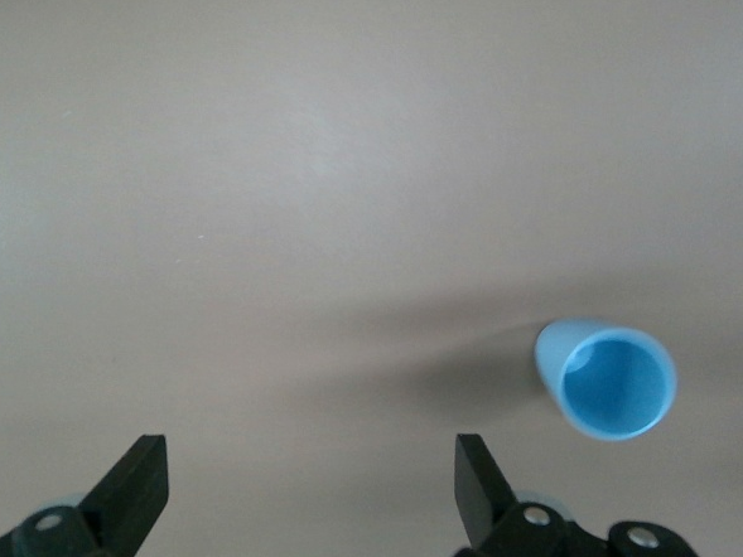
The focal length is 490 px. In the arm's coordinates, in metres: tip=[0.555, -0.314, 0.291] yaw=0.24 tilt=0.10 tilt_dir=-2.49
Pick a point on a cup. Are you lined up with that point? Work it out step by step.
Cup: at (608, 382)
Spot straight below the gripper: (362, 284)
Error right in the picture: about 0.214 m
Error up in the picture: about -0.082 m
Picture right, in the arm's axes = (cos(yaw), sin(yaw)) = (cos(0.24), sin(0.24)) = (0.971, 0.238)
Picture up, in the arm's axes = (-sin(yaw), cos(yaw)) = (-0.238, 0.971)
Move = error right * picture right + error up * picture up = 0.214 * (0.971, 0.238) + (-0.082) * (-0.238, 0.971) = (0.227, -0.029) m
New position = tip + move = (0.555, -0.314) + (0.227, -0.029) = (0.782, -0.343) m
Length of the move = sqrt(0.227^2 + (-0.029)^2) = 0.229 m
Lined up (within 0.02 m)? 0.229 >= 0.02, so no
